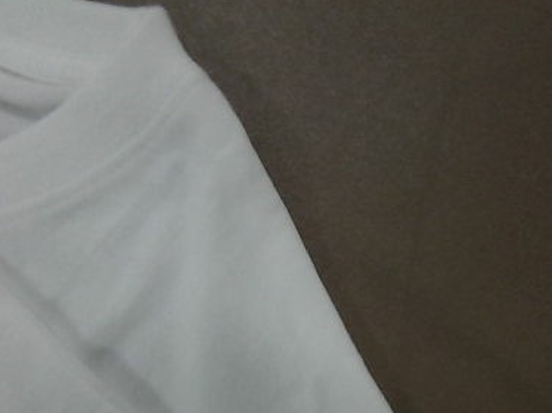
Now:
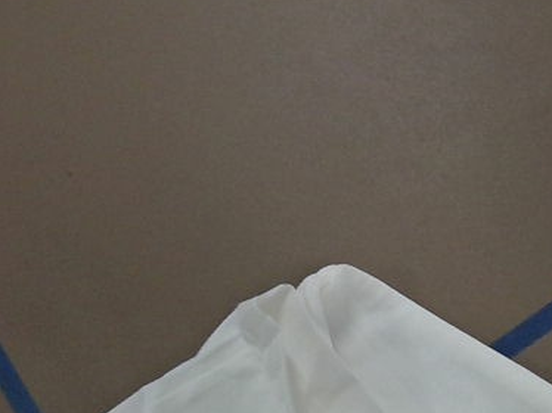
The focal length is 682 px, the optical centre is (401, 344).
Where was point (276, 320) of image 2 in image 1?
out of view
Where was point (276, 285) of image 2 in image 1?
out of view
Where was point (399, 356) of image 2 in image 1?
out of view
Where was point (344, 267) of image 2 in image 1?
out of view
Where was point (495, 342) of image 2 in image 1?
out of view
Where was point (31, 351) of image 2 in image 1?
out of view
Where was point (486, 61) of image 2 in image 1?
out of view
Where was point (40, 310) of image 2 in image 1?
out of view
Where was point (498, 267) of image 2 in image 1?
out of view
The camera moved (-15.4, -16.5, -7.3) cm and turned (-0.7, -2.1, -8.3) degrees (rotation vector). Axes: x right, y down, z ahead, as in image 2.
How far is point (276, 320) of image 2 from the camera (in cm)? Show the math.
In image 1: out of view, so can't triangulate
Estimated depth ≈ 29.8 cm
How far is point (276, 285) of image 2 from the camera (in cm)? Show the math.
In image 1: out of view, so can't triangulate
Estimated depth ≈ 30.2 cm
